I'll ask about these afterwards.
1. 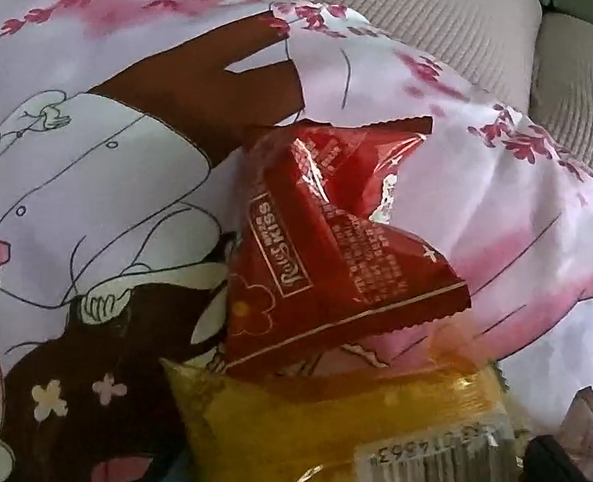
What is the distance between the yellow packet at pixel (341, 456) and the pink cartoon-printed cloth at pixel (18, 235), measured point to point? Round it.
About 0.13 m.
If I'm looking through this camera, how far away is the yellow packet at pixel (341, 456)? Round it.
About 0.08 m.
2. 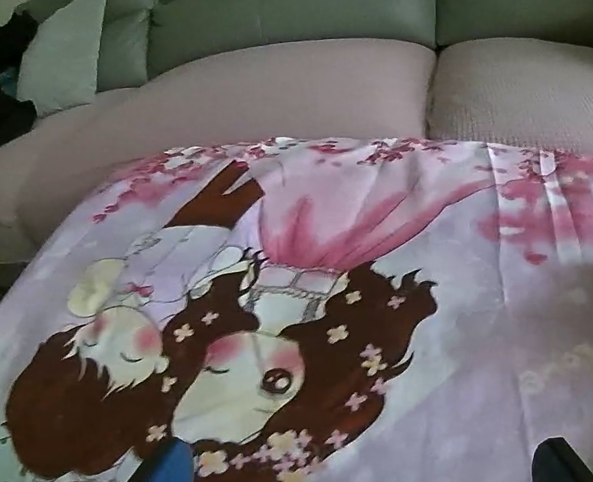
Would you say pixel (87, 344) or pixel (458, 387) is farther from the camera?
Pixel (87, 344).
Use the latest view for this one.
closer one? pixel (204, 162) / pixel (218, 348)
Pixel (218, 348).
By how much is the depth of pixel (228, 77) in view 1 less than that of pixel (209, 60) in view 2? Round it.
0.75 m.
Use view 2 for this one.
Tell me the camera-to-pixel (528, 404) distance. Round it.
About 0.18 m.
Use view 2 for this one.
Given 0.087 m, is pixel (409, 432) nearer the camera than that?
No.
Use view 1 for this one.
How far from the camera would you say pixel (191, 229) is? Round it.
About 0.14 m.
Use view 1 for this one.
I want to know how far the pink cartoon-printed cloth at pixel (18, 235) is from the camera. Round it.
About 0.12 m.
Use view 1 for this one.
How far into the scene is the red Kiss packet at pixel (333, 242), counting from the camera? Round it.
About 0.11 m.
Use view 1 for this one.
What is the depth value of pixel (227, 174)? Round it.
About 0.15 m.
